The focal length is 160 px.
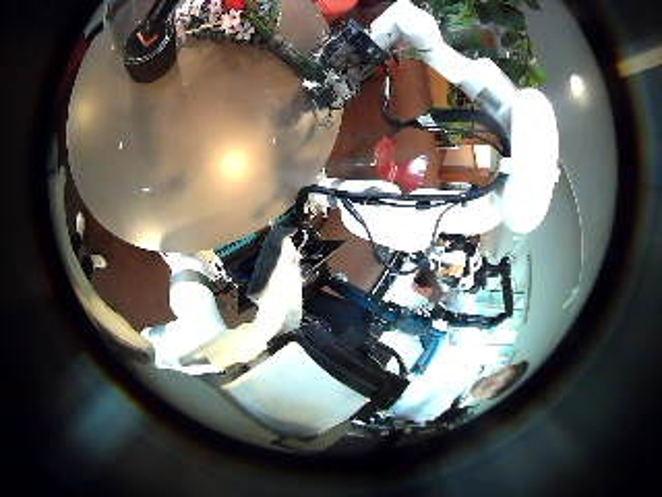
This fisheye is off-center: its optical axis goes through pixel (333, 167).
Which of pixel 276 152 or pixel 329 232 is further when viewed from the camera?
pixel 329 232

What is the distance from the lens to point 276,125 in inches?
14.99

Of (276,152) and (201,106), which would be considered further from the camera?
(276,152)

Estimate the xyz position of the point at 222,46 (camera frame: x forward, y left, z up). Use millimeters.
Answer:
(253, 263, 288)

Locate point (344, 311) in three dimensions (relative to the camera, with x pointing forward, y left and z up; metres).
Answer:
(0.545, -0.049, -0.648)

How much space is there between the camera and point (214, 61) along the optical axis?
24.9cm

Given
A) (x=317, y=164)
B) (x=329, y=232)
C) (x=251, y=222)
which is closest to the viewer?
(x=251, y=222)

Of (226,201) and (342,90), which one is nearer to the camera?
(226,201)

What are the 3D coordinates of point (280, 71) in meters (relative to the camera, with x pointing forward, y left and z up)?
(0.372, 0.146, 0.265)

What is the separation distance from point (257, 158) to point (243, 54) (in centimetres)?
26.5

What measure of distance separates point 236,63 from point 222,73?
0.046 m

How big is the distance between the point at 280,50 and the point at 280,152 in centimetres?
28.0

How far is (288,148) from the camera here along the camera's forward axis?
1.350 ft

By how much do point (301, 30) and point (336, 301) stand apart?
113.0cm

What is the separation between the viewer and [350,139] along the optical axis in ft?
5.838

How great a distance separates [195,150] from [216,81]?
15.6cm

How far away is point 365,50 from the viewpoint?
1.143 feet

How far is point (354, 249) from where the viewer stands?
1981mm

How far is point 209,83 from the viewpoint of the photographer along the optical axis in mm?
254

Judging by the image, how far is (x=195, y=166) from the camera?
25.2 centimetres

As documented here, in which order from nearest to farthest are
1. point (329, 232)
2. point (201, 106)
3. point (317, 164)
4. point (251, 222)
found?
1. point (201, 106)
2. point (251, 222)
3. point (317, 164)
4. point (329, 232)

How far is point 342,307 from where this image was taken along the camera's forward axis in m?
0.574

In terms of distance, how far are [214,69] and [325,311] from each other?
0.936 meters
